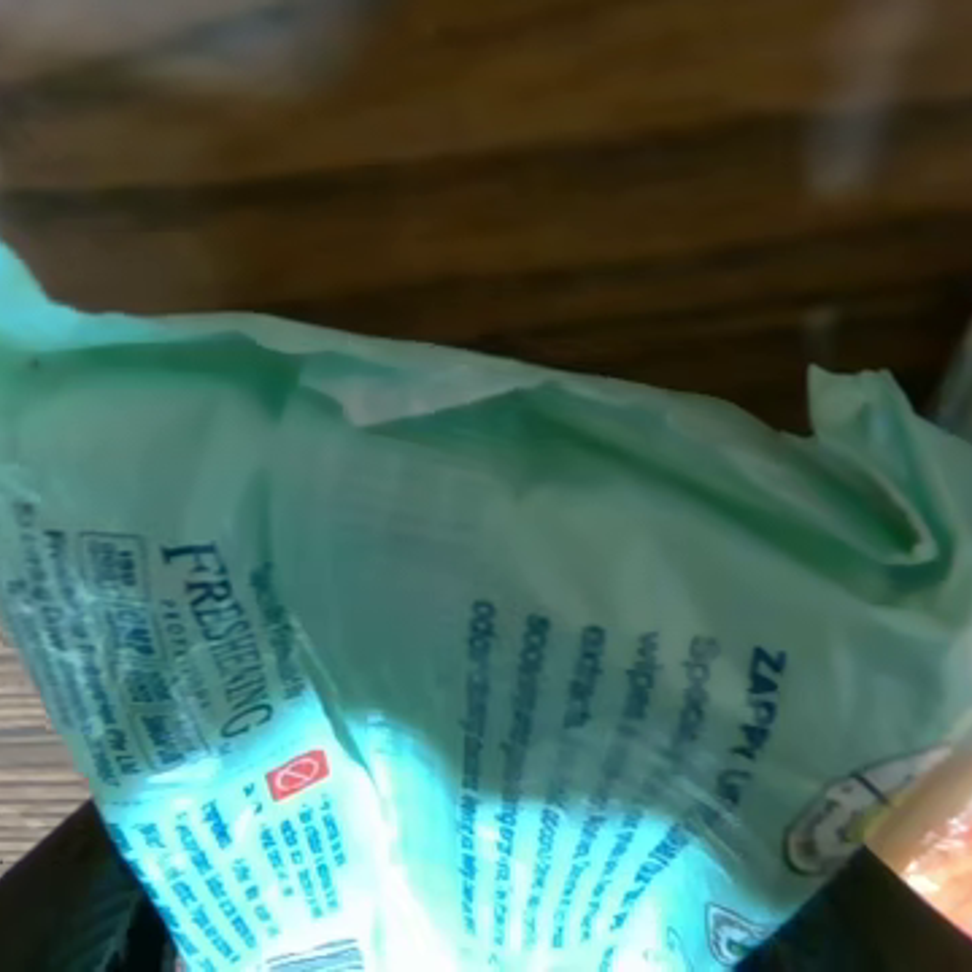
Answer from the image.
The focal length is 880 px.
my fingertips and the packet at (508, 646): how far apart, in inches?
Approximately 1.7 inches
